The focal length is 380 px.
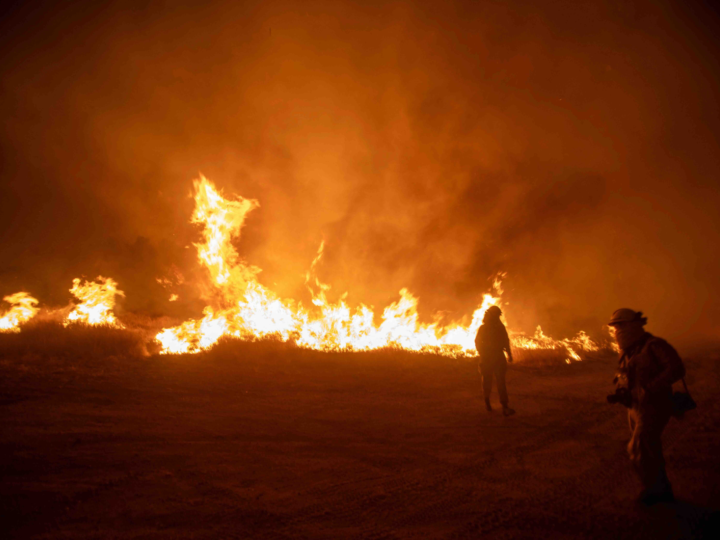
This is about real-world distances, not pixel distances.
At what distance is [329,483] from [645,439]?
3480mm

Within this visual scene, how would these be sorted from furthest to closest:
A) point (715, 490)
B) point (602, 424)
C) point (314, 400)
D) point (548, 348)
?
1. point (548, 348)
2. point (314, 400)
3. point (602, 424)
4. point (715, 490)

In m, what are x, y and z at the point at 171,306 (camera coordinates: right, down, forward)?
(-11.47, 2.25, 23.35)

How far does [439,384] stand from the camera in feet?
33.1

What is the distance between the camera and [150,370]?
31.7 feet

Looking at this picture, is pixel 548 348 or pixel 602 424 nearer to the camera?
pixel 602 424

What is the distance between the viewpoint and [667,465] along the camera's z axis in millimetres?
5029

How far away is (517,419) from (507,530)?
159 inches

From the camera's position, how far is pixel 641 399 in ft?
12.9

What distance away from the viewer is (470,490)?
4400mm

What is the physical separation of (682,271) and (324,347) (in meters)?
34.4

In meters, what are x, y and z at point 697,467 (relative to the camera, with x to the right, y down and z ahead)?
(4.38, 2.56, 4.89)

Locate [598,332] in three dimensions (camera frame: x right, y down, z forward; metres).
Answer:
(13.39, 3.54, 21.24)

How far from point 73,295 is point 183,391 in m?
14.0

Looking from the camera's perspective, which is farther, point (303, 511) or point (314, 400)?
point (314, 400)

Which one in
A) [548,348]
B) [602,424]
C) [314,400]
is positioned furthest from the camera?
[548,348]

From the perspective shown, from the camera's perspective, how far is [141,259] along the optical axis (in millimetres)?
24603

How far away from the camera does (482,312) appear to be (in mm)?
16754

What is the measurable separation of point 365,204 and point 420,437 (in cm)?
1439

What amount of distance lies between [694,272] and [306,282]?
114 ft

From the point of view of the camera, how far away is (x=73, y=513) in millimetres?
3825

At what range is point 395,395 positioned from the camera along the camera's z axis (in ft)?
29.5

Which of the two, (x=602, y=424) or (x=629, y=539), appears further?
(x=602, y=424)
